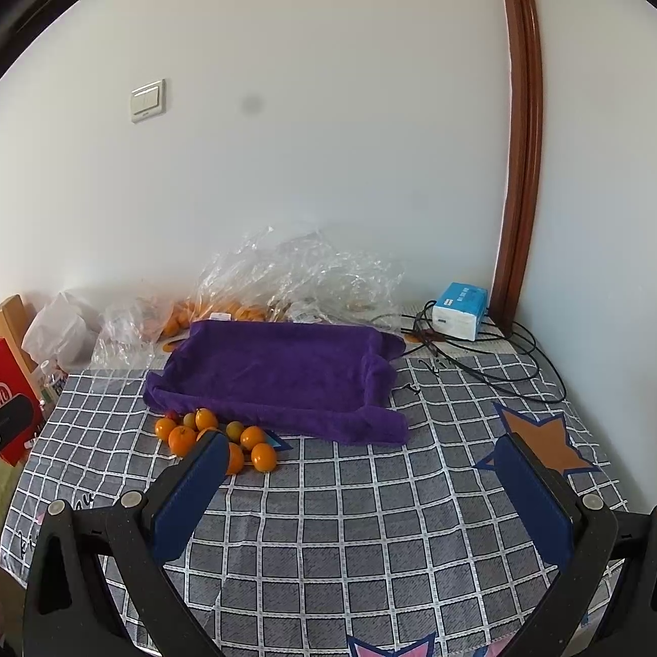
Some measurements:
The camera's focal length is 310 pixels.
the white-blue box at pixel (458, 313) span across:
9 cm
